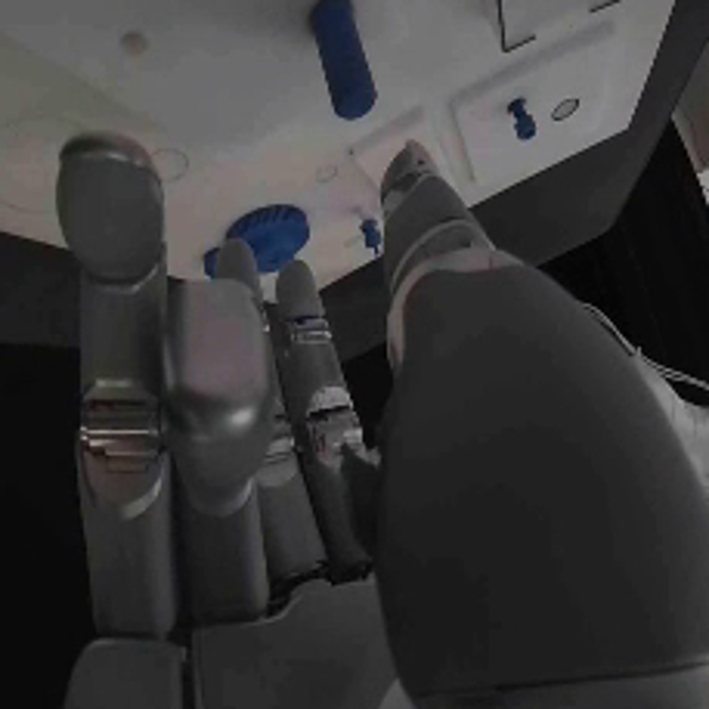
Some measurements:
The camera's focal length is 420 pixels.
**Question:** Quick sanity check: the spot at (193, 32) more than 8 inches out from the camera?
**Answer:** No.

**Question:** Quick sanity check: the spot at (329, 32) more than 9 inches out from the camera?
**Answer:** No.

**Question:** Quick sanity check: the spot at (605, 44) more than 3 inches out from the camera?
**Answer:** Yes.

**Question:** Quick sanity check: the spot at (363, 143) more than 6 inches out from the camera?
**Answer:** Yes.

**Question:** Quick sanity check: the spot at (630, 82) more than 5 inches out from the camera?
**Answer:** Yes.

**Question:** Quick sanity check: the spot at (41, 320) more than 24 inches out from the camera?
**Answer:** No.

